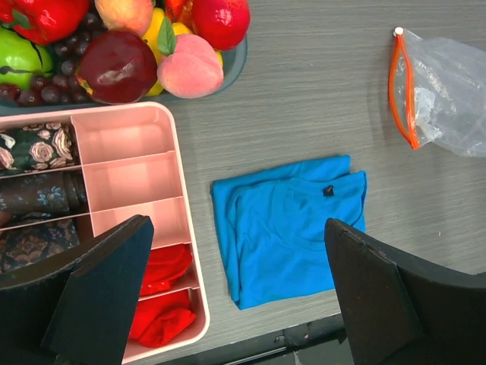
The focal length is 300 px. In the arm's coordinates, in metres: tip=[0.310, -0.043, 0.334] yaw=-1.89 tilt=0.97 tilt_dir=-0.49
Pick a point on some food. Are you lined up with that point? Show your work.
Food: pixel (114, 76)
Spot straight below the gripper: (190, 211)
Gap right in the image ≈ -0.092 m
Gap up in the image ≈ 0.147 m
Image right, in the arm's axes = (cos(yaw), sin(yaw)) = (cos(-1.89), sin(-1.89)) = (-0.314, -0.949)
Image up, in the arm's axes = (-sin(yaw), cos(yaw)) = (0.949, -0.314)
Move = gap right * image right + gap up * image up = -0.092 * (-0.314, -0.949) + 0.147 * (0.949, -0.314) = (0.168, 0.041) m
Goal = tip + move = (0.310, -0.043) + (0.168, 0.041) = (0.478, -0.002) m
Distance to move = sqrt(0.168^2 + 0.041^2) = 0.173 m
Lined up (within 0.02 m)? 0.173 >= 0.02, so no
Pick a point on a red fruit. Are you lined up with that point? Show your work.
Red fruit: pixel (222, 20)
Spot straight below the gripper: (190, 211)
Gap right in the image ≈ 0.025 m
Gap up in the image ≈ 0.225 m
Image right, in the arm's axes = (cos(yaw), sin(yaw)) = (cos(-1.89), sin(-1.89)) = (-0.314, -0.949)
Image up, in the arm's axes = (-sin(yaw), cos(yaw)) = (0.949, -0.314)
Move = gap right * image right + gap up * image up = 0.025 * (-0.314, -0.949) + 0.225 * (0.949, -0.314) = (0.206, -0.094) m
Goal = tip + move = (0.310, -0.043) + (0.206, -0.094) = (0.516, -0.137) m
Distance to move = sqrt(0.206^2 + (-0.094)^2) = 0.226 m
Lined up (within 0.02 m)? 0.226 >= 0.02, so no
